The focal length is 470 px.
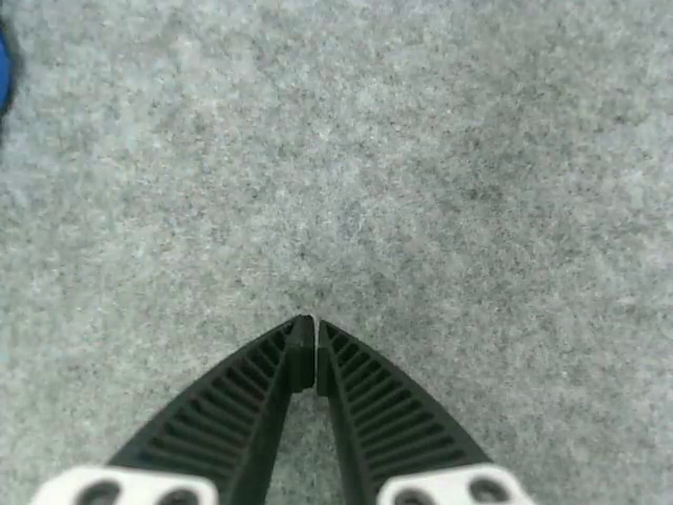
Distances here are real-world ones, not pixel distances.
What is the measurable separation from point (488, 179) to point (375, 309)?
0.058m

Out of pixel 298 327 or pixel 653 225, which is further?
pixel 653 225

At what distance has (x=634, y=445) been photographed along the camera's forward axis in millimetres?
152

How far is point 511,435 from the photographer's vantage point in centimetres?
15.1

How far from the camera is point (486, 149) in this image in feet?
0.534

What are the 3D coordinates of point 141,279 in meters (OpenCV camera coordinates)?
(-0.067, 0.009, 0.156)

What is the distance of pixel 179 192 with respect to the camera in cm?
16.0

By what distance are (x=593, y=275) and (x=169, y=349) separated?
141 millimetres

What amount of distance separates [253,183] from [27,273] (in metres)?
0.078

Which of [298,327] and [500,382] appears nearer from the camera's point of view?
[298,327]

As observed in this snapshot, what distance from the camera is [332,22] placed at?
0.169 metres

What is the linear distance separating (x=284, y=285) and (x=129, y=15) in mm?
110

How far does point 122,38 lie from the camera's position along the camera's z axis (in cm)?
16.6

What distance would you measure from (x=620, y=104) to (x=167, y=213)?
0.160m

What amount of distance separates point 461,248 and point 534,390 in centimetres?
5.1

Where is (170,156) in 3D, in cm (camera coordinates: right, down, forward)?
(-6.0, -3.3, 16.1)

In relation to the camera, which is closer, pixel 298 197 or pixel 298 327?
pixel 298 327

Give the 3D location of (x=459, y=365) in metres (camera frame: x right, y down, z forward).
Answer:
(0.036, 0.036, 0.153)

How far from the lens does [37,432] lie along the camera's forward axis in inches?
5.90

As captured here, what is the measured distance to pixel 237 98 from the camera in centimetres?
16.4

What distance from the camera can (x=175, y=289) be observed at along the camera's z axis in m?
0.156
